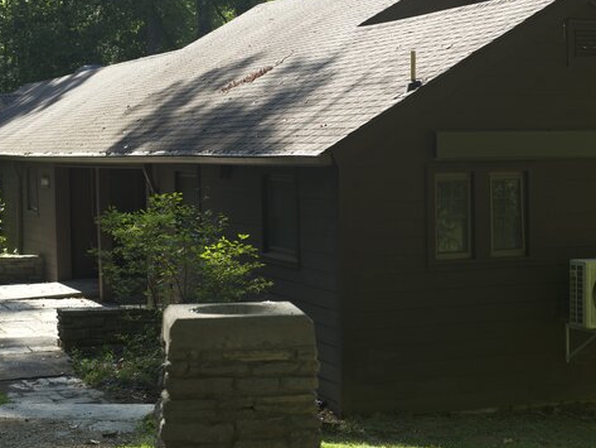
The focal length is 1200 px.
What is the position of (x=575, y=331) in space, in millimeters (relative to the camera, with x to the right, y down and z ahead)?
(3213, 1244, 13764)

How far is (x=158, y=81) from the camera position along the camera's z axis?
2261 centimetres

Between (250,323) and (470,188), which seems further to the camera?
(470,188)

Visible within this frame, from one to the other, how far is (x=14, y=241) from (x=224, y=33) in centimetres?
667

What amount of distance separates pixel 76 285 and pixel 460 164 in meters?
11.9

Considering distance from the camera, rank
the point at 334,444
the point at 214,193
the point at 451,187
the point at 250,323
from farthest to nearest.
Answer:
the point at 214,193 → the point at 451,187 → the point at 334,444 → the point at 250,323

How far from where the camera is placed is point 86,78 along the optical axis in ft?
110

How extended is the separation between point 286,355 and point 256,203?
8.34 meters

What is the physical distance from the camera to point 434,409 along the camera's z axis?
1299 centimetres

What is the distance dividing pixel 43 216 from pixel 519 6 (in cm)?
1363

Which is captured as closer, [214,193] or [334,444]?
[334,444]

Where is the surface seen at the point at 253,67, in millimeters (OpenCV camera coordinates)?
(-690, -2444, 18694)

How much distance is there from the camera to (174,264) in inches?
550

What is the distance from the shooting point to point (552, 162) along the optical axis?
535 inches

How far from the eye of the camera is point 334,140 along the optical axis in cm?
1237

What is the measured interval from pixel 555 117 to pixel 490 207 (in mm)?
1355

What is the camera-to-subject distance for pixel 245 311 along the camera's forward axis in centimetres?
671

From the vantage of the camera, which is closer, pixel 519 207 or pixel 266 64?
pixel 519 207

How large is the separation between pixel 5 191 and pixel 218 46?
7308 millimetres

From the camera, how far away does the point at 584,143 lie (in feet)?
44.9

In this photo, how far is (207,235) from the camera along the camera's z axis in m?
14.3

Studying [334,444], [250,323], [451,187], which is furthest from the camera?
[451,187]

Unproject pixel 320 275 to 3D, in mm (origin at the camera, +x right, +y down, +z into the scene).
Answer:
(246, 558, 12964)
